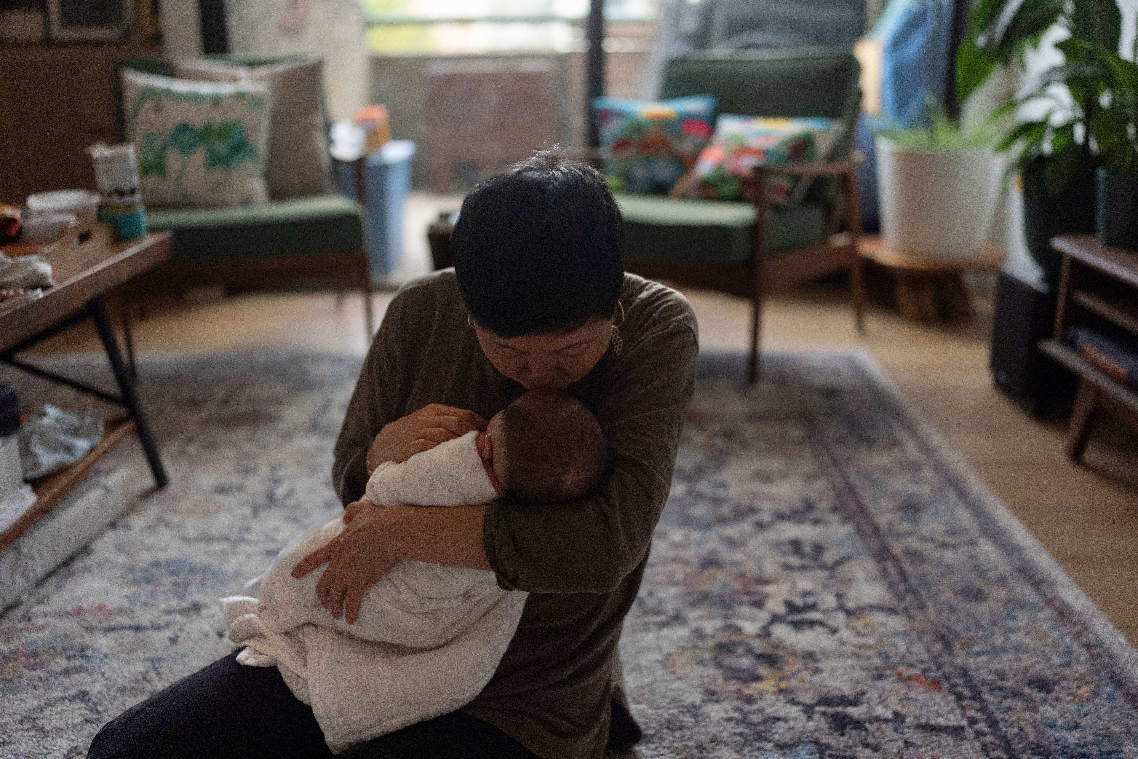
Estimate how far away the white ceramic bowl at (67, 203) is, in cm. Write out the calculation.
Edges: (27, 197), (98, 204)
Actual span ≈ 18.3 cm
Span in the image = √((98 - 27)² + (204 - 197)²) = 71 px
Focal length ≈ 960 px
Depth = focal length · actual span / span in the image = 960 · 18.3 / 71 = 247.4 cm
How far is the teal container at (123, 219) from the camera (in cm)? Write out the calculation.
Edges: (99, 219), (146, 220)
Actual span ≈ 11.7 cm
Span in the image = √((146 - 99)² + (220 - 219)²) = 47 px
Depth = focal length · actual span / span in the image = 960 · 11.7 / 47 = 239.0 cm
